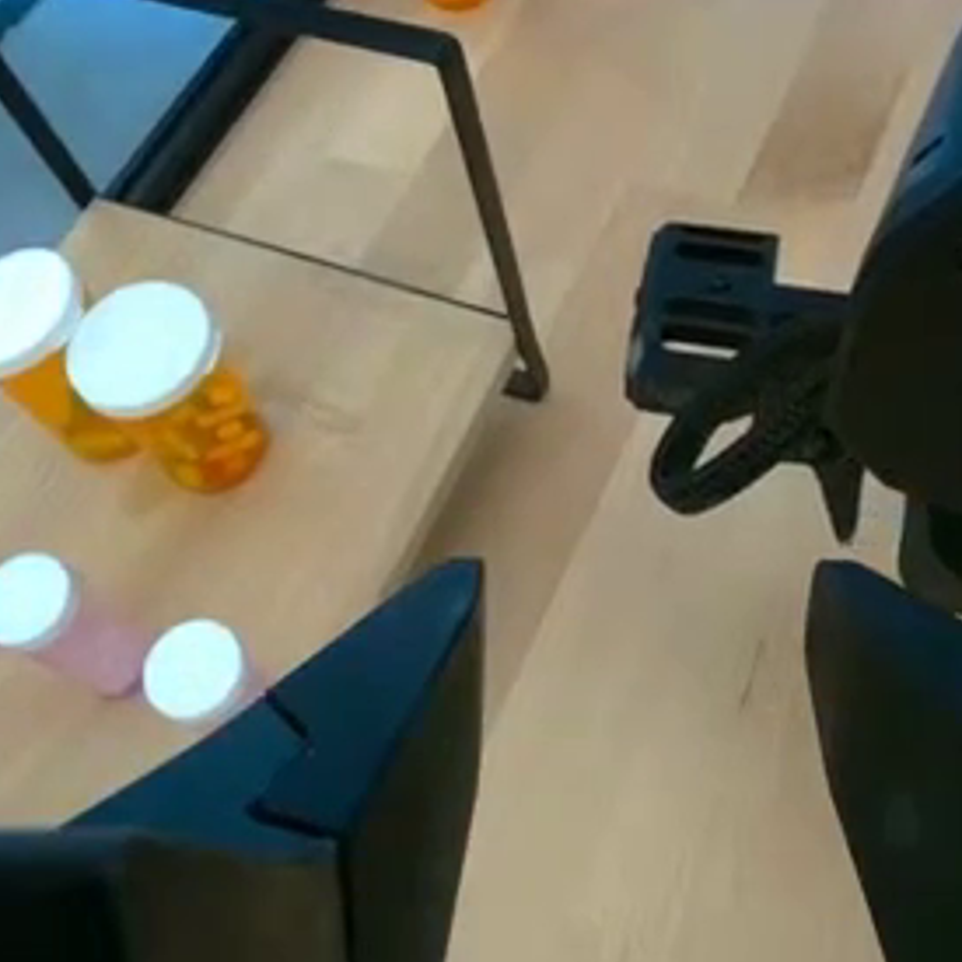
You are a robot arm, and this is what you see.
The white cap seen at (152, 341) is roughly 4.6 centimetres across.
